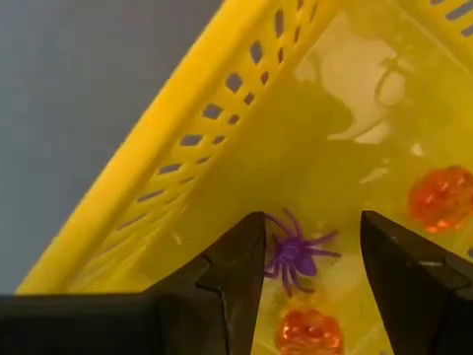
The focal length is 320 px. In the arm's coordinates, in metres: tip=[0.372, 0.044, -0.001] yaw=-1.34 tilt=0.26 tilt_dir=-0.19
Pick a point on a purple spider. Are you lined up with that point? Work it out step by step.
Purple spider: pixel (295, 250)
Spot straight below the gripper: (308, 232)
Offset right in the picture ≈ -0.005 m
Offset up in the picture ≈ -0.006 m
Picture right, in the arm's axes = (cos(yaw), sin(yaw)) = (cos(-1.34), sin(-1.34)) = (0.229, -0.973)
Picture up, in the arm's axes = (-sin(yaw), cos(yaw)) = (0.973, 0.229)
Move = offset right · picture right + offset up · picture up = -0.005 · (0.229, -0.973) + (-0.006) · (0.973, 0.229) = (-0.007, 0.003) m
Goal = tip + move = (0.372, 0.044) + (-0.007, 0.003) = (0.365, 0.047) m
Length of the move = √((-0.007)² + 0.003²) = 0.008 m
Lined up (within 0.02 m)? 0.008 < 0.02, so yes
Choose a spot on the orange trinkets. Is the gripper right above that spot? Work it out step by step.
Orange trinkets: pixel (444, 198)
Spot straight below the gripper: (308, 232)
Offset right in the picture ≈ 0.045 m
Offset up in the picture ≈ 0.012 m
Picture right, in the arm's axes = (cos(yaw), sin(yaw)) = (cos(-1.34), sin(-1.34)) = (0.229, -0.973)
Picture up, in the arm's axes = (-sin(yaw), cos(yaw)) = (0.973, 0.229)
Move = offset right · picture right + offset up · picture up = 0.045 · (0.229, -0.973) + 0.012 · (0.973, 0.229) = (0.022, -0.041) m
Goal = tip + move = (0.372, 0.044) + (0.022, -0.041) = (0.394, 0.003) m
Length of the move = √(0.022² + (-0.041)²) = 0.047 m
Lined up (within 0.02 m)? 0.047 ≥ 0.02, so no
